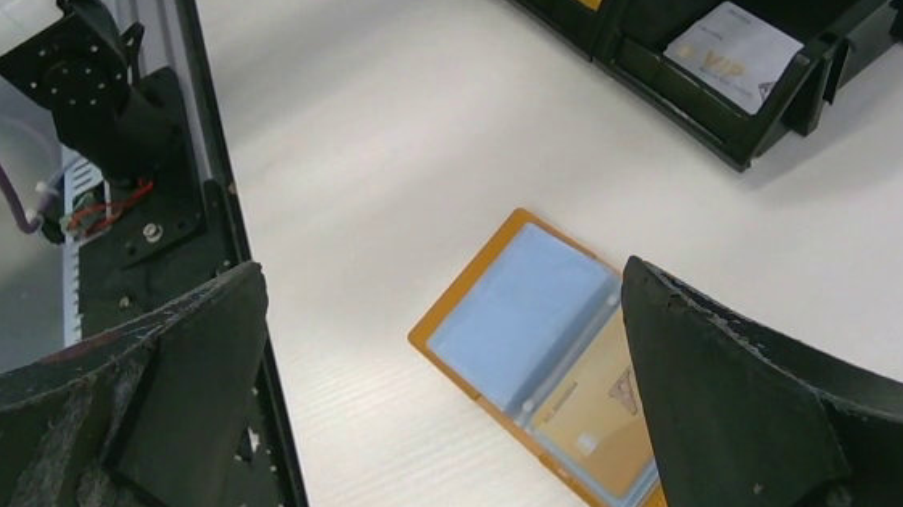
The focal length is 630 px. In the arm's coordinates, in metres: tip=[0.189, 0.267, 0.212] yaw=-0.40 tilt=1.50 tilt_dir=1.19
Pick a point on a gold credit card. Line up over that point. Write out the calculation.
Gold credit card: pixel (593, 417)
Going straight down, the gripper lands at: (556, 458)
Gap right in the picture: about 0.020 m
Gap up in the picture: about 0.017 m
Picture right, in the arm's axes = (cos(yaw), sin(yaw)) = (cos(-0.40), sin(-0.40)) = (0.921, -0.389)
Picture up, in the arm's axes = (-sin(yaw), cos(yaw)) = (0.389, 0.921)
Move = gap right * picture right + gap up * picture up = 0.020 * (0.921, -0.389) + 0.017 * (0.389, 0.921) = (0.025, 0.008) m
New position = tip + move = (0.189, 0.267) + (0.025, 0.008) = (0.214, 0.275) m
Distance to move = sqrt(0.025^2 + 0.008^2) = 0.026 m
Lined up before the move (within 0.02 m)? 0.026 >= 0.02, so no
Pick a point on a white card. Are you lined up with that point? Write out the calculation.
White card: pixel (739, 55)
Going straight down, the gripper lands at: (556, 458)
Gap right in the picture: about 0.137 m
Gap up in the picture: about 0.228 m
Picture right, in the arm's axes = (cos(yaw), sin(yaw)) = (cos(-0.40), sin(-0.40)) = (0.921, -0.389)
Picture up, in the arm's axes = (-sin(yaw), cos(yaw)) = (0.389, 0.921)
Move = gap right * picture right + gap up * picture up = 0.137 * (0.921, -0.389) + 0.228 * (0.389, 0.921) = (0.215, 0.157) m
New position = tip + move = (0.189, 0.267) + (0.215, 0.157) = (0.404, 0.424) m
Distance to move = sqrt(0.215^2 + 0.157^2) = 0.266 m
Lined up (within 0.02 m)? 0.266 >= 0.02, so no
